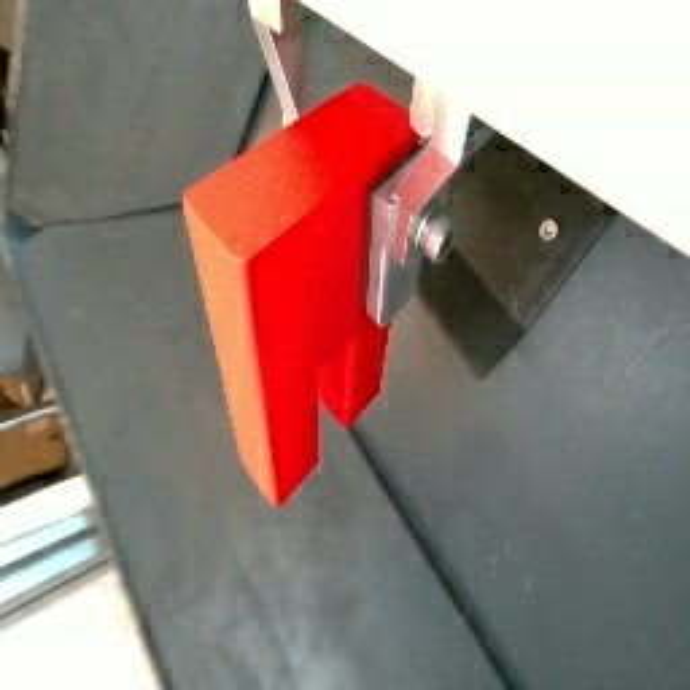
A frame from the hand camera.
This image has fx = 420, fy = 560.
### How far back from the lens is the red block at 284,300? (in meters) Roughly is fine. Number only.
0.11

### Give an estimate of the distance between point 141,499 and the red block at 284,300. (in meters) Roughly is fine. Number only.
0.32

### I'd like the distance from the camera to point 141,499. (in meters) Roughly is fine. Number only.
0.36

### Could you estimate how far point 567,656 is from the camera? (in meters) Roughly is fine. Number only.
0.28

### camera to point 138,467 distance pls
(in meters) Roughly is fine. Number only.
0.37

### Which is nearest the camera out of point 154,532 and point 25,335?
point 154,532

